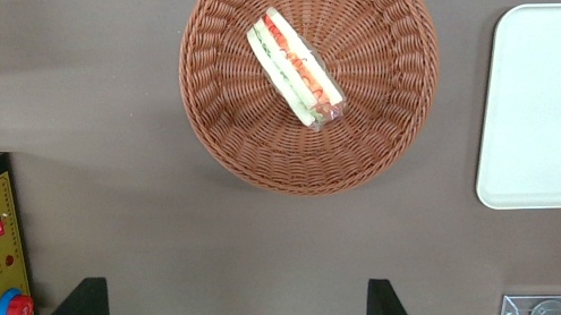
Seen from my wrist camera, is the basket seen at (359, 13) above or below my line, and how far?
[A] down 0.145 m
[B] up 0.145 m
-> [B]
How far should the hand move laterally to line up with the basket seen at (359, 13)?
[A] left 0.115 m
[B] right 0.115 m
-> [B]
If the gripper moves 0.9 m in the direction it points, is it still short of the basket seen at (359, 13), or not?
[A] No
[B] Yes
-> [A]
